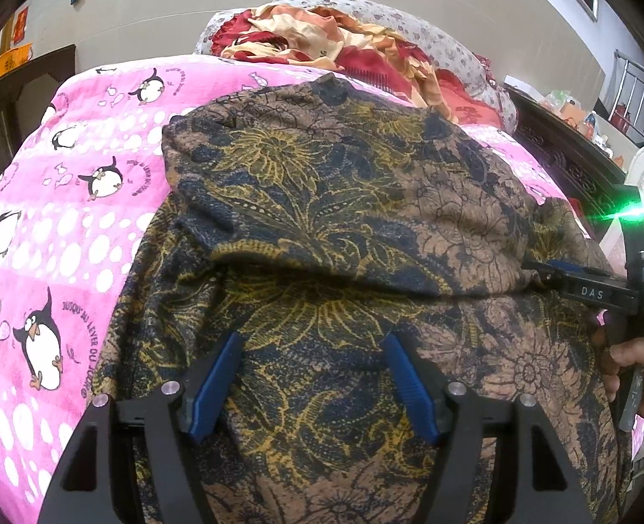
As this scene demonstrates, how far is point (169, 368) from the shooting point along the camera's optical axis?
3.42 inches

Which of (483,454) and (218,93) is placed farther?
(218,93)

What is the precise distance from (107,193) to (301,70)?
0.337 metres

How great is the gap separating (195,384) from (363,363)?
2.90 inches

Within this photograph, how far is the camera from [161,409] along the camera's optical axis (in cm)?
5.8

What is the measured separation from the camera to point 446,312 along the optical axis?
14.3cm

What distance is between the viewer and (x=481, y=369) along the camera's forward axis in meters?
0.120

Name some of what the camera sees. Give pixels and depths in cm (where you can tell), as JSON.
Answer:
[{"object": "patterned garment", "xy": [318, 219], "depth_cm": 15.1}, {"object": "pink penguin blanket", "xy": [62, 219]}]

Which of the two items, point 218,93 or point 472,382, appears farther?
point 218,93

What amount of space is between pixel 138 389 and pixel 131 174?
17.2 cm

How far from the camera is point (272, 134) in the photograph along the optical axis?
0.205 m

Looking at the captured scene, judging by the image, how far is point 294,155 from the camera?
0.191 metres

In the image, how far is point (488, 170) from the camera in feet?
0.837

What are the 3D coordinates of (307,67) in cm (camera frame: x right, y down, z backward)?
(-2.1, -33.4, -35.7)

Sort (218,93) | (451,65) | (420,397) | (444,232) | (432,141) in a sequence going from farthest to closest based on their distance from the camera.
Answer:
1. (451,65)
2. (432,141)
3. (218,93)
4. (444,232)
5. (420,397)

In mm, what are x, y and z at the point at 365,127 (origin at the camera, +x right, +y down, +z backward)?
(43, -132, -230)

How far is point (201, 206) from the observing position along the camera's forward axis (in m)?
0.118

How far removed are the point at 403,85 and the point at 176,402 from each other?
0.847 meters
